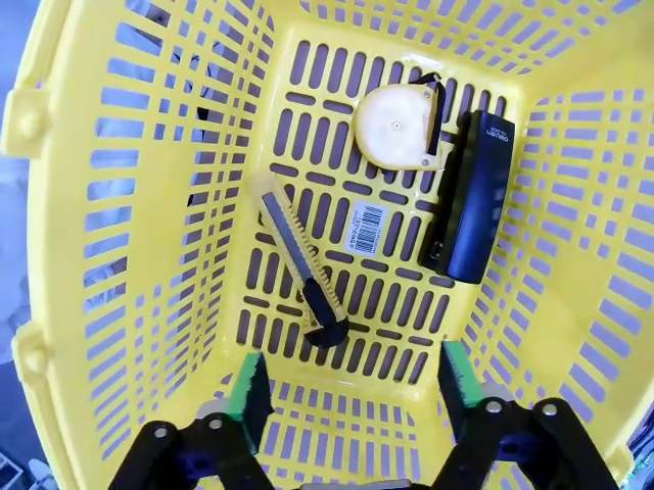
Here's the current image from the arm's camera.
(1) I need the depth offset of the yellow-and-black utility knife @ 305,267 relative to the round yellow tape measure @ 398,127, please.
Solution: 4.2 centimetres
(2) Which object, the spot at pixel 361,260 or the spot at pixel 128,181, has more distance to the camera?
Solution: the spot at pixel 361,260
(3) What distance is the spot at pixel 141,473 from the camera at?
Solution: 7.9 centimetres
(4) How far apart, point to point, are the round yellow tape measure @ 398,127 and the yellow-and-black utility knife @ 305,267?
Solution: 12.1 centimetres
(5) Is distance camera to the spot at pixel 377,177 smaller than 20 centimetres?
Solution: nope
(6) Estimate how far from the lens the spot at pixel 570,58 is.
Solution: 16.5 centimetres
(7) How far does the spot at pixel 353,197 lie from the point of view of this shot?
Solution: 26.8 centimetres
(8) Work out how far the spot at pixel 377,177 is from the spot at pixel 361,260.
Solution: 6.5 centimetres
